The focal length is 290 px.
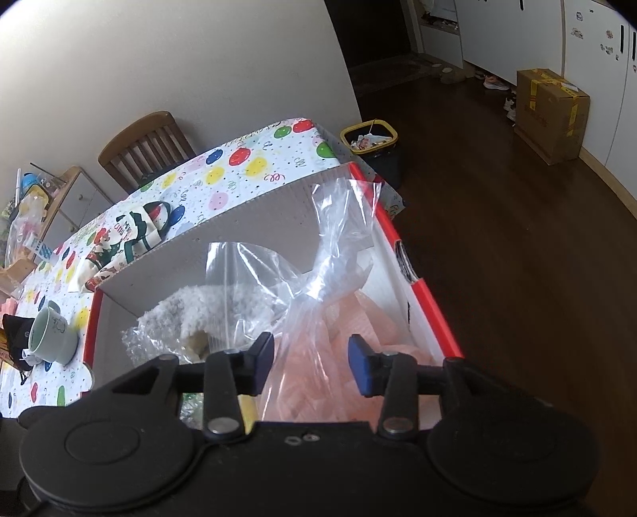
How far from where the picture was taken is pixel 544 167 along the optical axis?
44.93 inches

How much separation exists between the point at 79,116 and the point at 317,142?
1.207 meters

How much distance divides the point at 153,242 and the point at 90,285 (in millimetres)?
136

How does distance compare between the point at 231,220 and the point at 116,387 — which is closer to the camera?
the point at 116,387

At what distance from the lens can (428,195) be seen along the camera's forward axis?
1.262 metres

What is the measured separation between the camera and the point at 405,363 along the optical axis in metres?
0.085

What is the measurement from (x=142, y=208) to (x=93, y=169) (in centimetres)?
103.0

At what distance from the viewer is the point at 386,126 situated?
46.95 inches

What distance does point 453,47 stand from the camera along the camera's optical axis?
1.702 m

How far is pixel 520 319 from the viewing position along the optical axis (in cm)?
83.8

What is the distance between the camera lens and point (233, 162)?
0.496 metres

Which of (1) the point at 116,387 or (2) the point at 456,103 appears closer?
(1) the point at 116,387

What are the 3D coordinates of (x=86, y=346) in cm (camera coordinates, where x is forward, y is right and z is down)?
(20.9, -20.8, 6.9)

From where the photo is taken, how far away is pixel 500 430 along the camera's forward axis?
0.155 feet

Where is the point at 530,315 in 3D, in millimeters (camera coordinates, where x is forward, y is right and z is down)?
(831, 771, 156)

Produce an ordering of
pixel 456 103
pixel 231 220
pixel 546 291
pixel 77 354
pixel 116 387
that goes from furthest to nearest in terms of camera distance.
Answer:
1. pixel 456 103
2. pixel 546 291
3. pixel 77 354
4. pixel 231 220
5. pixel 116 387

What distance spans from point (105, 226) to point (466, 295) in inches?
44.17

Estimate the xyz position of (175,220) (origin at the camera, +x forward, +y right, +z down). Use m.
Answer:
(0.455, -0.229, -0.084)

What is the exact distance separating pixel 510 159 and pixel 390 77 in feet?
4.430

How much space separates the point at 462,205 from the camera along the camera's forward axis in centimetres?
117.7

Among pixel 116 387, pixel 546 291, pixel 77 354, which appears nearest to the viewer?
pixel 116 387

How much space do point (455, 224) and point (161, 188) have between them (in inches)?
42.90

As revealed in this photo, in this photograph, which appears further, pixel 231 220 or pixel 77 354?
pixel 77 354
